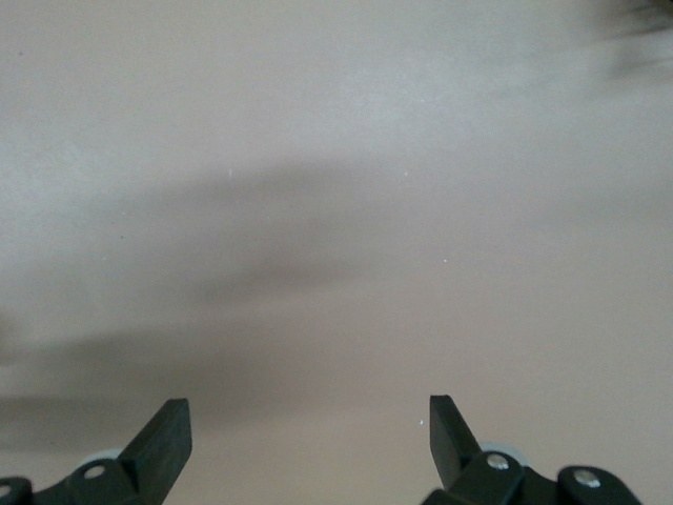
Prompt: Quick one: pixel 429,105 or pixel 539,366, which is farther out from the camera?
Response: pixel 539,366

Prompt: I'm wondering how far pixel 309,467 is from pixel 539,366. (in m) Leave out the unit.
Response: 0.336

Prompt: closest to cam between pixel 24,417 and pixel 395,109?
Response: pixel 395,109

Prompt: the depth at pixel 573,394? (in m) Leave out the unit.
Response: 0.525

